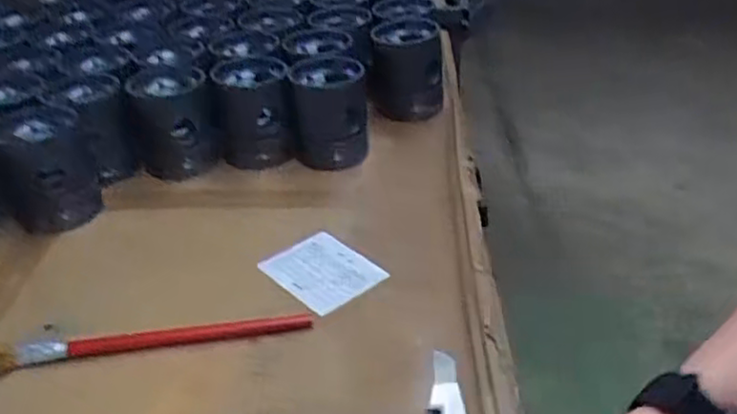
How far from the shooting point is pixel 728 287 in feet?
6.265

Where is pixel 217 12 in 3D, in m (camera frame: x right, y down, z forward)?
(-0.254, -0.326, 1.209)

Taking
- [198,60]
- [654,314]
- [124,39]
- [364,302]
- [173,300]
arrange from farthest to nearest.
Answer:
1. [654,314]
2. [124,39]
3. [198,60]
4. [173,300]
5. [364,302]

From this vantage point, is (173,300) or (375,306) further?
(173,300)

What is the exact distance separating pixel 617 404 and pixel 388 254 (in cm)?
114.9

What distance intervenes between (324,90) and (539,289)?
109.4 cm

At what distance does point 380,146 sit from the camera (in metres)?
0.960

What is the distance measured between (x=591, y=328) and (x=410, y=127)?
102.6cm

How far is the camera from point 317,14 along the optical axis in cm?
115.8

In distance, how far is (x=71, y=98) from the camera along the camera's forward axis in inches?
35.90

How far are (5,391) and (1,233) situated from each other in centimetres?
28.9

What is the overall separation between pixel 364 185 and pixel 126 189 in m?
0.289

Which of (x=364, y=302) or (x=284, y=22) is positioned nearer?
(x=364, y=302)

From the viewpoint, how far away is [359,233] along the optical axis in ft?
2.613

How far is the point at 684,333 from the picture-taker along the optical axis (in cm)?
184.6

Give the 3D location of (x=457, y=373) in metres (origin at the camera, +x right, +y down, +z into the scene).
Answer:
(0.072, 0.135, 0.583)

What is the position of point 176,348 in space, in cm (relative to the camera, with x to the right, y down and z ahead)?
(-16.8, 12.4, 63.1)

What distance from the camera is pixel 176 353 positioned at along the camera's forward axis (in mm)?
625

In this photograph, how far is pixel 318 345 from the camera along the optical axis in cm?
62.7

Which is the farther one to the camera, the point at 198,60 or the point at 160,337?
the point at 198,60

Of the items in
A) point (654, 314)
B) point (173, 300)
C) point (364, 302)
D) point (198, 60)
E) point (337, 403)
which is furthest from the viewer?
point (654, 314)

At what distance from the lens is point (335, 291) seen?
0.705 m

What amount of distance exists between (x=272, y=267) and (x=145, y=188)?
24.5 centimetres
